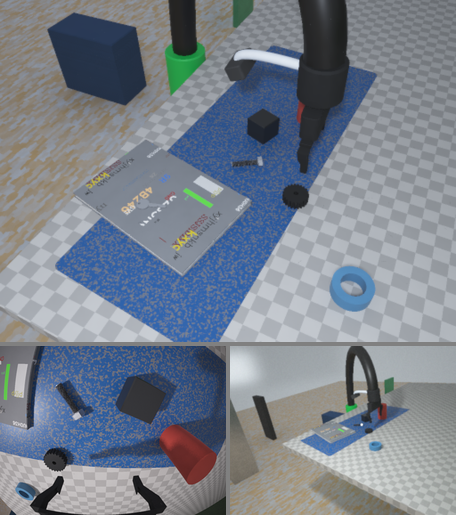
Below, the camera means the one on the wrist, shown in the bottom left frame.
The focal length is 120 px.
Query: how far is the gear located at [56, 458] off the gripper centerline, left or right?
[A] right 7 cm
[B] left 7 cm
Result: [B]
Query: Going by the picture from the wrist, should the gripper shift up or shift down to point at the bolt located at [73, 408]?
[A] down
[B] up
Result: [B]
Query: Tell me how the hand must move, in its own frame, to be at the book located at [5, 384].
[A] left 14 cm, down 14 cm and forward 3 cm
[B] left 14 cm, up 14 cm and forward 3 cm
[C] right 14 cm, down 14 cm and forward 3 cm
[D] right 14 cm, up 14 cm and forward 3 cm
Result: [B]
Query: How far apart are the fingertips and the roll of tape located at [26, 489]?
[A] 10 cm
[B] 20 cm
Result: [B]
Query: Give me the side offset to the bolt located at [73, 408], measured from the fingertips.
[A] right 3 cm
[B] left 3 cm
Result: [B]
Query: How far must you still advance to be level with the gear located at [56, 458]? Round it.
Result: 3 cm
